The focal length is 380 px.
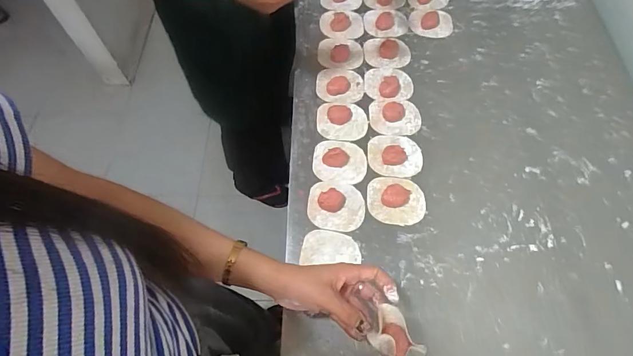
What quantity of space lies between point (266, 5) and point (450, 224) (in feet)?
1.359

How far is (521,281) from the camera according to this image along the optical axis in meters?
0.529

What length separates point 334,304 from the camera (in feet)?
1.334

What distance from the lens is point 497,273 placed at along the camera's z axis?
53.5 cm

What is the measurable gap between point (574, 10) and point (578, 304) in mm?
596

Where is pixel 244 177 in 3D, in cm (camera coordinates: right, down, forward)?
(-25.3, -0.3, 135.3)

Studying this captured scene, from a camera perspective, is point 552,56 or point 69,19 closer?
point 552,56

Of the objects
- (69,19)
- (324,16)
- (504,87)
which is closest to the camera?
(504,87)

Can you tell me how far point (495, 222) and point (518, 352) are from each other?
176mm

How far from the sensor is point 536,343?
1.613ft

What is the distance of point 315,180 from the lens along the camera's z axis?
610 mm

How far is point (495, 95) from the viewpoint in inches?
26.85

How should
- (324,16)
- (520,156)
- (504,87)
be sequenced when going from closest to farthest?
(520,156) < (504,87) < (324,16)

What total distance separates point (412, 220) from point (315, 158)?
0.183 metres

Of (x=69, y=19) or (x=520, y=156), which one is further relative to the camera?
(x=69, y=19)

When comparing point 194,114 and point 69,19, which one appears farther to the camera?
point 194,114

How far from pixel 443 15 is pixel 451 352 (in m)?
0.629

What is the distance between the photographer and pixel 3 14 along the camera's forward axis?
1998mm

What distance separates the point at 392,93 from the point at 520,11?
1.149 ft

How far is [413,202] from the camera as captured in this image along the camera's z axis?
587 millimetres

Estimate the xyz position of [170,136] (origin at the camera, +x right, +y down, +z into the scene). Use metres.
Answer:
(-0.751, -0.214, 1.976)

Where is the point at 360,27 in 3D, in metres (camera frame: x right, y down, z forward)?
(0.088, -0.302, 0.771)

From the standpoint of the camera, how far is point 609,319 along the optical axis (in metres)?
0.502
